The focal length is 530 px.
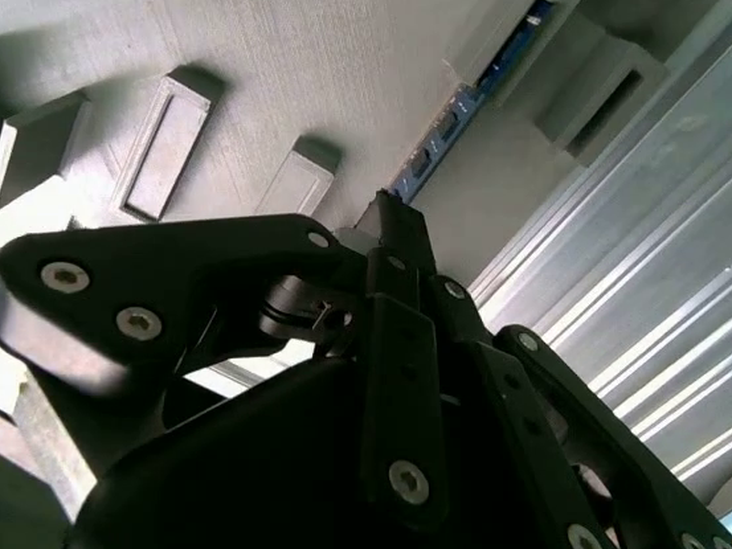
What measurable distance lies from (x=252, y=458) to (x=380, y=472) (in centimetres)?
1.7

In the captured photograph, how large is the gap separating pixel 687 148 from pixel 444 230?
93 mm

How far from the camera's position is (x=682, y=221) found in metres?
0.207

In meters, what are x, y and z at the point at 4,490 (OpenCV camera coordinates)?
(-1.019, 0.609, 1.449)

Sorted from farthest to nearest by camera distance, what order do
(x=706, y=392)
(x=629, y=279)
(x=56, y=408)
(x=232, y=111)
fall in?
1. (x=706, y=392)
2. (x=629, y=279)
3. (x=232, y=111)
4. (x=56, y=408)

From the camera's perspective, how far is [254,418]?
73 millimetres

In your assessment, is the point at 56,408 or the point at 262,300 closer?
the point at 56,408

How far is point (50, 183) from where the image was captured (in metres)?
0.196

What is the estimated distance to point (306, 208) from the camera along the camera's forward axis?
0.188m

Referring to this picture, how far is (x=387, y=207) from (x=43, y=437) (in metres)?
0.108

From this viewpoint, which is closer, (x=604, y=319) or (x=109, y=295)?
(x=109, y=295)

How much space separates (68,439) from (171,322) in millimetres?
20

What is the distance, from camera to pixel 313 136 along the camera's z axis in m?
0.185

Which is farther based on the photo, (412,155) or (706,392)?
(706,392)

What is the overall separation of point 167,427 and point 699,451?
290 millimetres

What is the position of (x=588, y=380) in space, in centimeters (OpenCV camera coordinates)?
(10.5, 5.0, 24.9)

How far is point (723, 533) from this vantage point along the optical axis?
0.093 meters

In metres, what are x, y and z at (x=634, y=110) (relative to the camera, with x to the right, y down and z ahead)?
(0.080, -0.049, 0.156)

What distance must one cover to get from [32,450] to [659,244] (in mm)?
219

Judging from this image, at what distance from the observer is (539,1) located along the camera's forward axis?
0.467 feet

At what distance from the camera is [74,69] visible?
173 millimetres

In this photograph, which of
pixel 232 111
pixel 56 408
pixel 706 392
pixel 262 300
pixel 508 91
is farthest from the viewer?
pixel 706 392

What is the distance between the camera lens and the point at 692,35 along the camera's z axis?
171 millimetres
